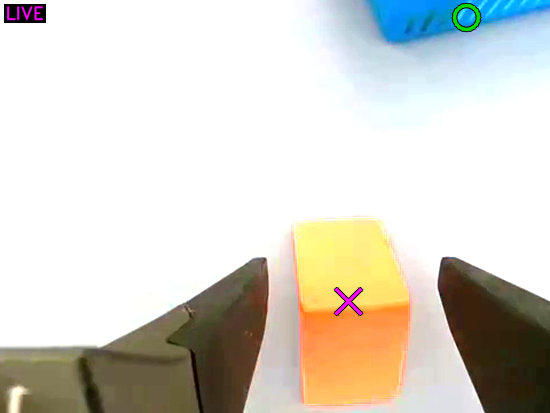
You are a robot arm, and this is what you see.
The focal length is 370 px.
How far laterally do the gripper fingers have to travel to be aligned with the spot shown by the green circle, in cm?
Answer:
4.3 cm to the right
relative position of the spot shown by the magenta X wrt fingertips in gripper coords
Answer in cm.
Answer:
0.3 cm to the left, 0.1 cm down, 1.4 cm back
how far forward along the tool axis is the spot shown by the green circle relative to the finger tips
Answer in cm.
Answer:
5.4 cm
